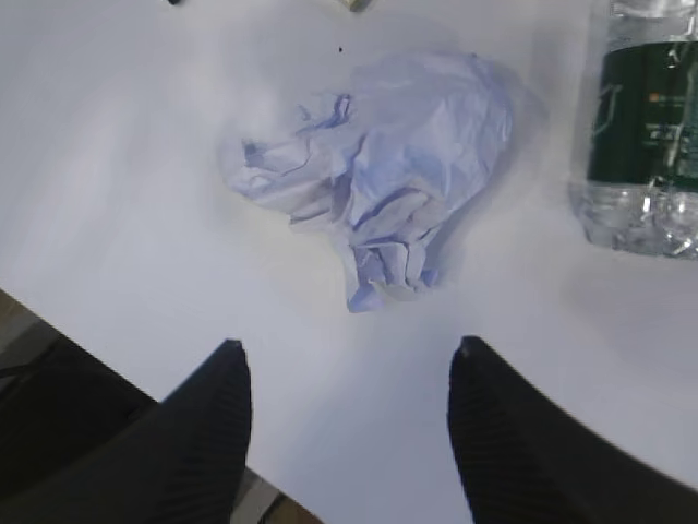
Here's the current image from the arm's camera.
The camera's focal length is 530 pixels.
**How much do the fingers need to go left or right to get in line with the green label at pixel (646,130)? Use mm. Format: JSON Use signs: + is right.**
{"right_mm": 117}

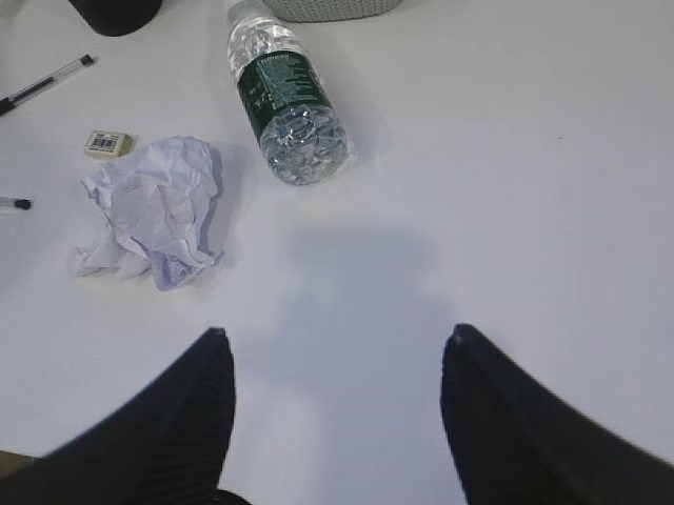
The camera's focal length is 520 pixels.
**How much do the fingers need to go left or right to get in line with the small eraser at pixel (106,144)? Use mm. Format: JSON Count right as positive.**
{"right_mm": -181}

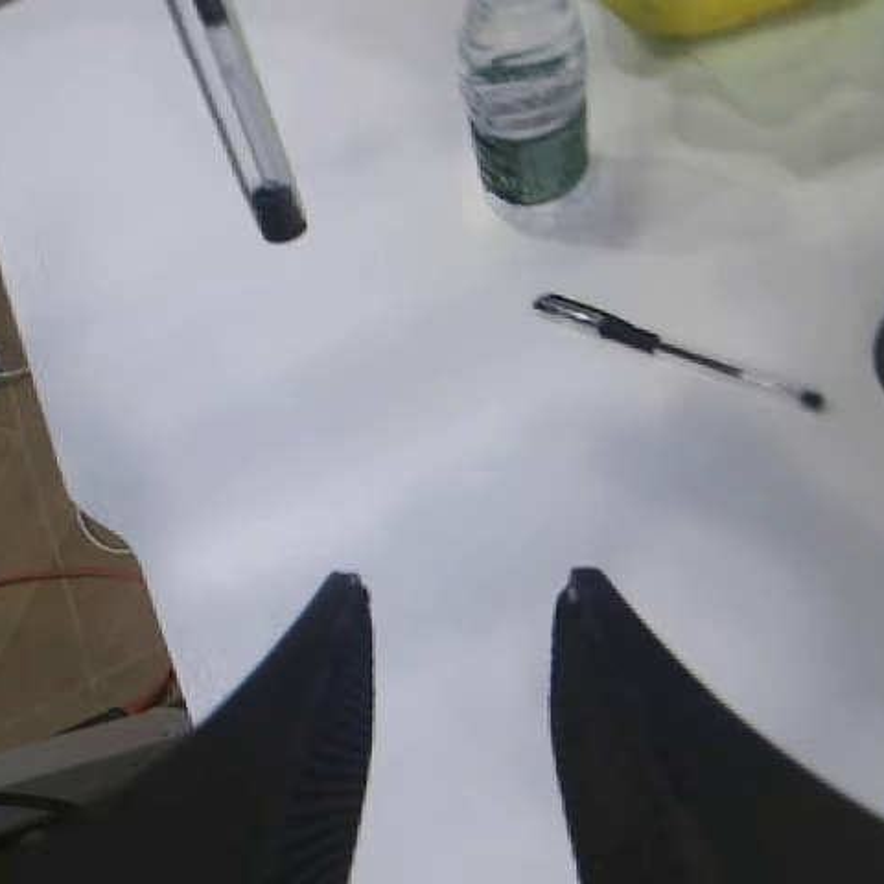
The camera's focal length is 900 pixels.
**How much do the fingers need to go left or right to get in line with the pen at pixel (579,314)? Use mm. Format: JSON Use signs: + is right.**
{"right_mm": 71}

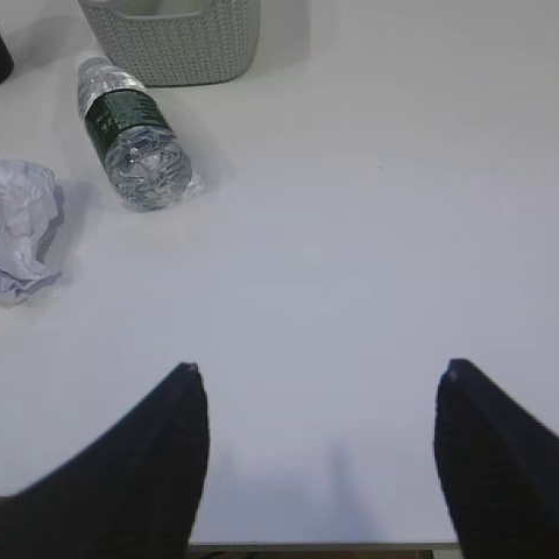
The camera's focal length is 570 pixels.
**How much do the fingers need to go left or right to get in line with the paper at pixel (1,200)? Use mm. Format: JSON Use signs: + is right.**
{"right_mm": -206}

